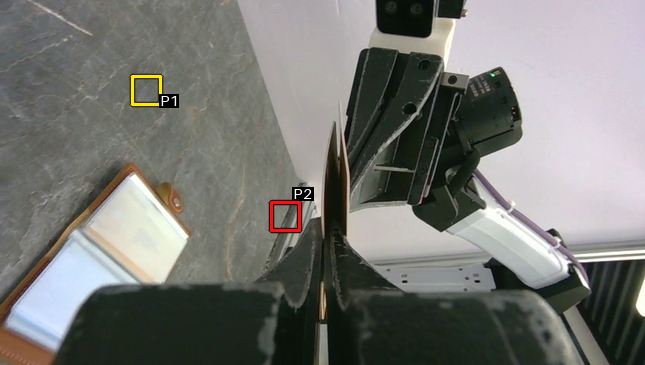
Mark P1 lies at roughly 334 millimetres from the camera.
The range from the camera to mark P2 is 659 millimetres.
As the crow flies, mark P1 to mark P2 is 376 millimetres.
